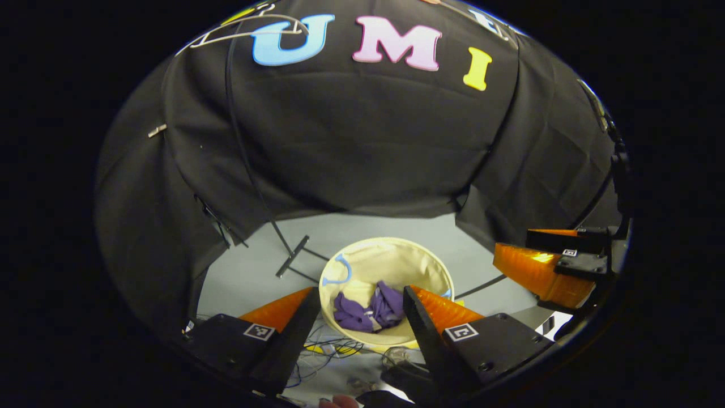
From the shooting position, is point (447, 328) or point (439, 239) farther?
point (439, 239)

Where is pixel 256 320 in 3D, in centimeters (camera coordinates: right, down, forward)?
(-6.2, 7.6, 7.2)

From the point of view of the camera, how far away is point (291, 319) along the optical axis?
83 millimetres

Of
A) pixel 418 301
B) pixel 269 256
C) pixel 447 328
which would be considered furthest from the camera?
pixel 269 256

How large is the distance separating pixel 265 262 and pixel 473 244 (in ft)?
1.806

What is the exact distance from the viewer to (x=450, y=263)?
39.2cm

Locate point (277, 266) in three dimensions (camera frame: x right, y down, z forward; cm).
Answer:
(-20.1, 16.2, 37.7)

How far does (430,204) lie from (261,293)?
0.516 metres

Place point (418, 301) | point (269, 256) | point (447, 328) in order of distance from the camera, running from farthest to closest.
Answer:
1. point (269, 256)
2. point (418, 301)
3. point (447, 328)

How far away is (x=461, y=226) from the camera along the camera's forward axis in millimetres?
460

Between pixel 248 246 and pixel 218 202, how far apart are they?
159 millimetres

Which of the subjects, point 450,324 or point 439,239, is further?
point 439,239

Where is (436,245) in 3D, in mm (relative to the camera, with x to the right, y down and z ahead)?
(192, 115, 428)

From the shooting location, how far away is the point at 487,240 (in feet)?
1.343

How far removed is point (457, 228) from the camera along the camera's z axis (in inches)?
18.22

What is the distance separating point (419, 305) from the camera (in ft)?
0.331

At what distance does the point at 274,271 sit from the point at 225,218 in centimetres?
19.4

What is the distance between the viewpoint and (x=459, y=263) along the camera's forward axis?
390 mm

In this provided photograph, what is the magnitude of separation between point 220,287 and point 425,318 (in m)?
0.489

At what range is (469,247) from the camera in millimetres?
420

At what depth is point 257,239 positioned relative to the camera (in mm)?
422

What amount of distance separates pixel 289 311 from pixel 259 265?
0.358 meters

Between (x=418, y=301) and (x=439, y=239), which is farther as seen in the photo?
(x=439, y=239)
